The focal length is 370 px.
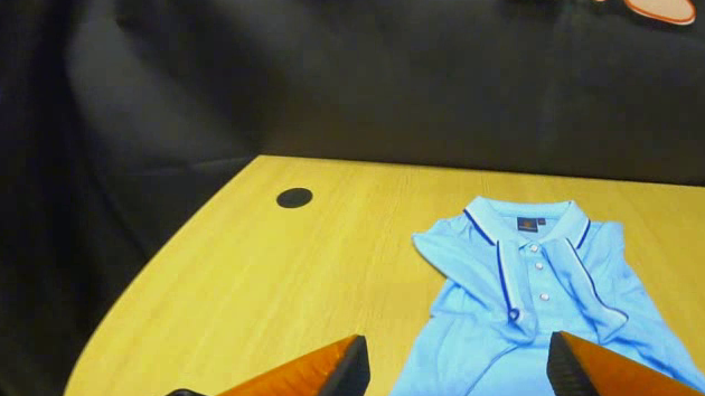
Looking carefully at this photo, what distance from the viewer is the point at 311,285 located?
357 mm

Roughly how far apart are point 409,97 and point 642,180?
0.443 meters

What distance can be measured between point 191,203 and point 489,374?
2.077 ft

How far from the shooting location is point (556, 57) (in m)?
0.387

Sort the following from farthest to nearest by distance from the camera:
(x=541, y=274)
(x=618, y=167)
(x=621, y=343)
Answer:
(x=618, y=167) > (x=541, y=274) > (x=621, y=343)

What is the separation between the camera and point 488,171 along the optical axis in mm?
534

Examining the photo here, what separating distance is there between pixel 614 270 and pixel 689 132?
36.2 centimetres

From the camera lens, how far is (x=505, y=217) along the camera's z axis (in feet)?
1.340

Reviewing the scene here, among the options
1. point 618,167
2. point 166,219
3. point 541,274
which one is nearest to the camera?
point 541,274

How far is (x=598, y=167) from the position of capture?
48.1 cm

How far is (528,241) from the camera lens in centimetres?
35.8

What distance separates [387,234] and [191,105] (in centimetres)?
43.7

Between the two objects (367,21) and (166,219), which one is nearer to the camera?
(367,21)

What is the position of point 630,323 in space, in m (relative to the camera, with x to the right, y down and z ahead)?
(0.231, 0.133, 0.224)

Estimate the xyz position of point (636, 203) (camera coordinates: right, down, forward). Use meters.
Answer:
(0.421, 0.012, 0.414)

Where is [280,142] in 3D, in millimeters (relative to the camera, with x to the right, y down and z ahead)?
(-129, -106, 611)

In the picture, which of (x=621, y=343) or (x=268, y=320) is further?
(x=268, y=320)

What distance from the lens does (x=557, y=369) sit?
109mm

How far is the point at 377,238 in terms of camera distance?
0.414 meters

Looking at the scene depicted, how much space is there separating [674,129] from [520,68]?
0.968 feet

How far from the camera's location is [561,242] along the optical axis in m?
0.327

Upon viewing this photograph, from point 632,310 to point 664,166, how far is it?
38.5cm
